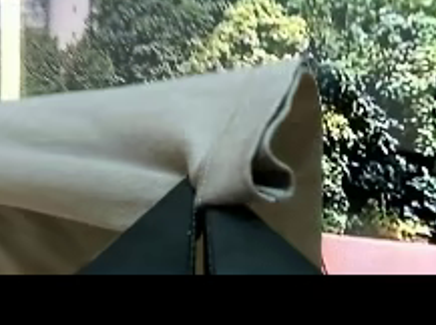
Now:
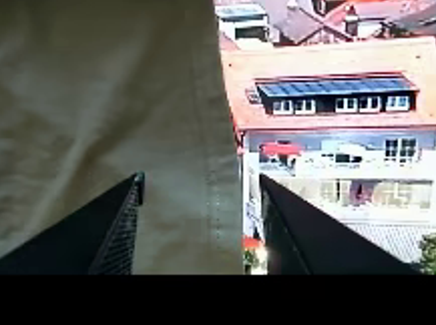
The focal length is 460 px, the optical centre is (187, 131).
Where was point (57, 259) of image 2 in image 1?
on the gripper
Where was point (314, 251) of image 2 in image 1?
on the gripper
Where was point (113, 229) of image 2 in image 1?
on the gripper
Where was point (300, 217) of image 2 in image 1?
on the gripper
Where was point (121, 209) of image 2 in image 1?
on the gripper
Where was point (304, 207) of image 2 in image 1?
on the gripper
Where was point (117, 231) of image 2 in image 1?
on the gripper
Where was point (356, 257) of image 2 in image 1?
on the gripper
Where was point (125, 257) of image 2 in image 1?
on the gripper
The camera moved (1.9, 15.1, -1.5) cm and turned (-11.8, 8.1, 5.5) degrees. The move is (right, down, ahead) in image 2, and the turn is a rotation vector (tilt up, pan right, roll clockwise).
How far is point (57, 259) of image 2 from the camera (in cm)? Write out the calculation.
Same point in image 1: it moves with the camera, so can't triangulate
Depth by eye: about 10.4 cm
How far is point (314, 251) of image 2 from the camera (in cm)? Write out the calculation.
Same point in image 1: it moves with the camera, so can't triangulate
Depth by eye: about 11.1 cm
